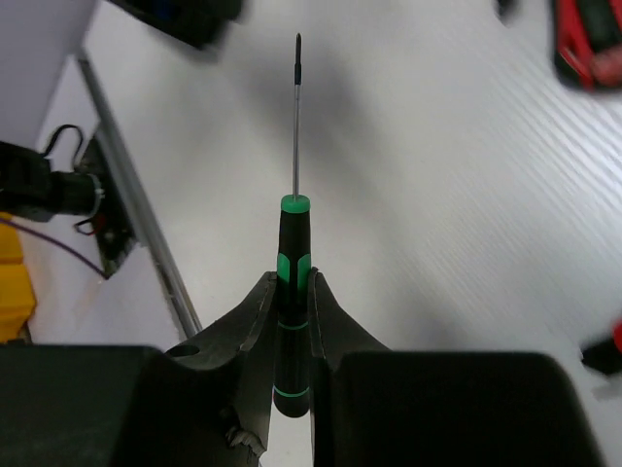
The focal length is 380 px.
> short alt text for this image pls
Robot gripper holding a precision screwdriver over a white surface
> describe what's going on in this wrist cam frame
A black gripper is holding a slim black and green screwdriver upright in the frame, tip pointing toward the top, over a plain white surface. Blurry red and black items sit along the right edge. On the left there's a metal-coloured edge strip, some dark hardware with cables, and something yellow.
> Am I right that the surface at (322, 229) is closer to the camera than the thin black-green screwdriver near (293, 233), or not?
No.
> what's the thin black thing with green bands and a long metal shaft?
a precision screwdriver
